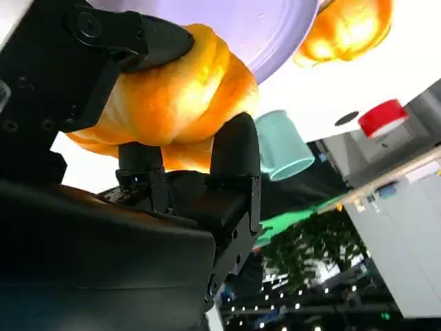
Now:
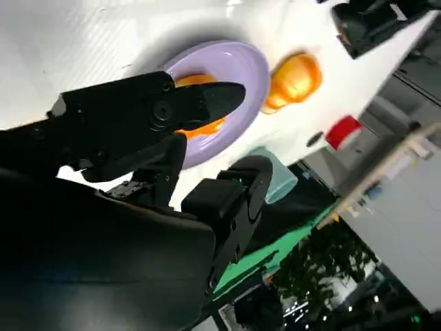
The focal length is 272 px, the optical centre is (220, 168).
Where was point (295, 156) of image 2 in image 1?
[317, 133]
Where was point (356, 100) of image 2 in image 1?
[413, 81]
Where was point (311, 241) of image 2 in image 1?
[307, 223]
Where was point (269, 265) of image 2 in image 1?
[258, 238]
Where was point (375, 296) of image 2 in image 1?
[354, 286]
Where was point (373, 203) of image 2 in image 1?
[381, 202]
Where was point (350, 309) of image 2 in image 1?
[326, 291]
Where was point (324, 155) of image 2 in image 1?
[346, 141]
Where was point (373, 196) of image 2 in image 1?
[384, 194]
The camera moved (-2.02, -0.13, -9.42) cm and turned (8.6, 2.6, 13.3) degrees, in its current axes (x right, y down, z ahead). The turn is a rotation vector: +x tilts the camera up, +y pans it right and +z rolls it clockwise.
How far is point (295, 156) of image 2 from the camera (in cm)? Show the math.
Same point in image 1: (317, 133)
Lens distortion: small
Without the rotation = (317, 133) rotated by (-8.6, -2.6, -13.3) degrees = (297, 155)
Shift in x = 297 − 295 = 2 px, too small to triangulate
Estimated depth ≈ 72.7 cm
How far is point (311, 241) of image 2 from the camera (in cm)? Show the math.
Same point in image 1: (307, 223)
Lens distortion: small
Without the rotation = (307, 223) rotated by (-8.6, -2.6, -13.3) degrees = (312, 245)
Shift in y = 245 − 241 = 4 px, too small to triangulate
Estimated depth ≈ 375.5 cm
